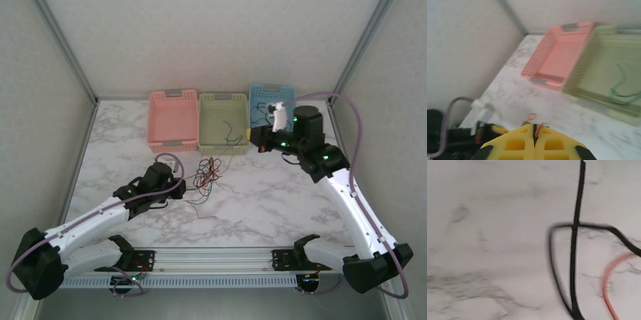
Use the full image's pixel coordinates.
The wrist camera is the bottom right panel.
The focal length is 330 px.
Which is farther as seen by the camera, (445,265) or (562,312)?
(562,312)

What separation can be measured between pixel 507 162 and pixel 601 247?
0.09 meters

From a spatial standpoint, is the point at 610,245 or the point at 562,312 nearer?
the point at 562,312

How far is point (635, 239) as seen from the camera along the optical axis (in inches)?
10.18

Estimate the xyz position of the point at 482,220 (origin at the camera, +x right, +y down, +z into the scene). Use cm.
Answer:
(-3.3, -1.2, 21.0)

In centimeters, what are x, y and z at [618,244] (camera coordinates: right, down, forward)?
(6.5, 0.4, 25.0)

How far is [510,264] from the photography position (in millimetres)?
210

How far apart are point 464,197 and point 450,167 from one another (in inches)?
0.82

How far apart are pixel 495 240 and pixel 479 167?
1.92 inches

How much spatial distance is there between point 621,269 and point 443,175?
0.14 m

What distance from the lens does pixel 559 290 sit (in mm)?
220

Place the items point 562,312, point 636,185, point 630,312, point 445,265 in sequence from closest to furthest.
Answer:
1. point 445,265
2. point 562,312
3. point 630,312
4. point 636,185

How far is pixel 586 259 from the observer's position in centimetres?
23.5

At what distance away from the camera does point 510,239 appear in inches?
8.44

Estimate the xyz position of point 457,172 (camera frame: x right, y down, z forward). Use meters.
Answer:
(-0.048, -0.042, 0.211)

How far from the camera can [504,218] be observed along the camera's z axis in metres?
0.22

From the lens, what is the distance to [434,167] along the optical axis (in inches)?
8.08

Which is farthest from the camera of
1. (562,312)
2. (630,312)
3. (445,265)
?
(630,312)

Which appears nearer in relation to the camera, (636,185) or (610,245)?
(610,245)

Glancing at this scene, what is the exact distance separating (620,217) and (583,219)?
0.03 meters

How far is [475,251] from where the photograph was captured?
20.3 cm

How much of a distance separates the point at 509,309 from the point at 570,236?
0.228 ft

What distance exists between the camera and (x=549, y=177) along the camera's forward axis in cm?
23.8
